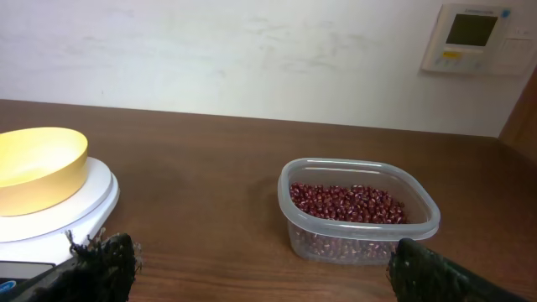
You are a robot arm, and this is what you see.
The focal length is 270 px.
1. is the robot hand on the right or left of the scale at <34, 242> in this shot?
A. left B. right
B. right
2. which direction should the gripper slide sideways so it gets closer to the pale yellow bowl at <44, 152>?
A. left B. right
A. left
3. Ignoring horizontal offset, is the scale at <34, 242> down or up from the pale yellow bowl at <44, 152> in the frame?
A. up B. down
B. down
